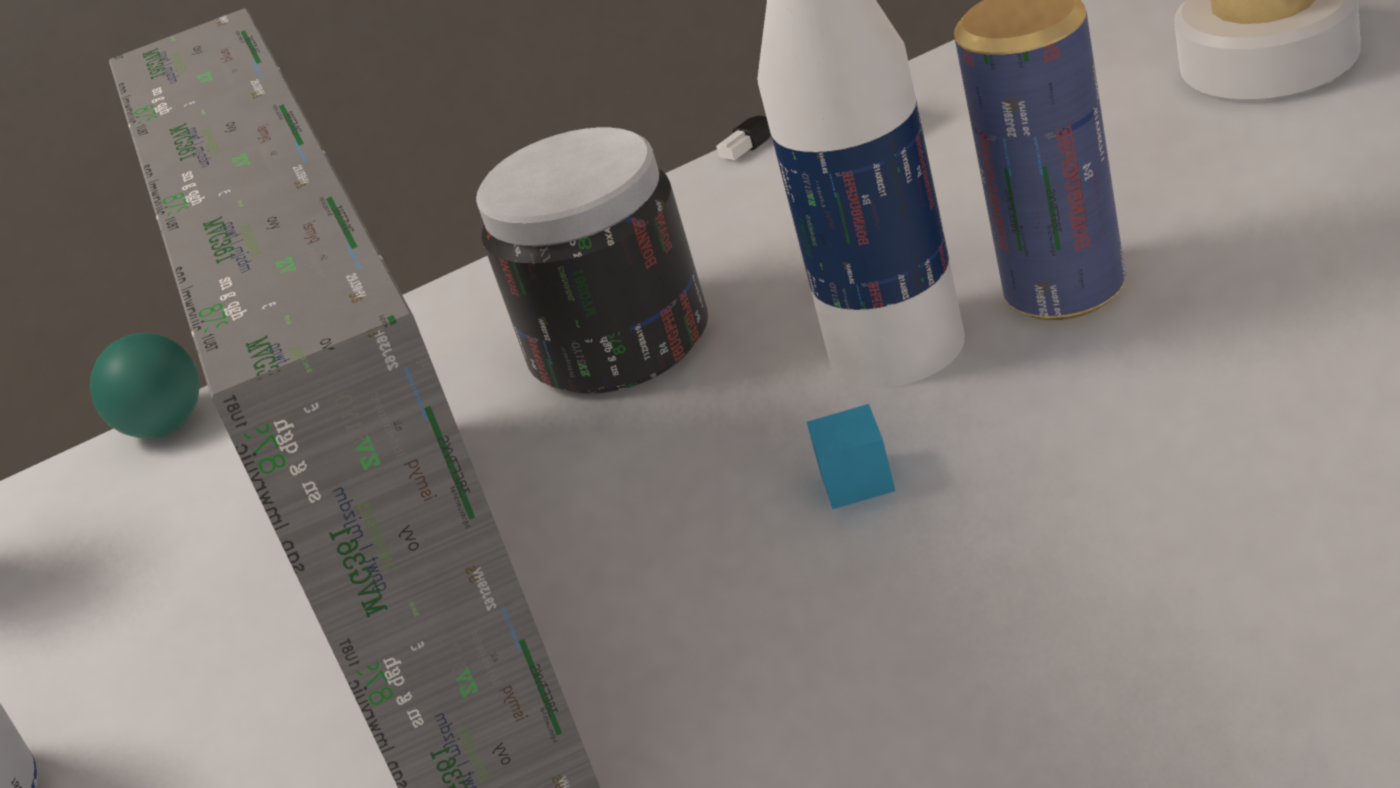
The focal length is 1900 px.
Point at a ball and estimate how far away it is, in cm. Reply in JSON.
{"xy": [144, 385], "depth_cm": 89.6}
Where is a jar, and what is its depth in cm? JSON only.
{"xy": [592, 260], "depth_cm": 81.6}
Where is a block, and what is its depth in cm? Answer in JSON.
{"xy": [851, 456], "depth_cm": 73.7}
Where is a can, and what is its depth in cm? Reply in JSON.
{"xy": [1042, 154], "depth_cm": 76.8}
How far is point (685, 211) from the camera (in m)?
0.984
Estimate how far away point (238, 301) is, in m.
0.547
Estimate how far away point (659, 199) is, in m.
0.833
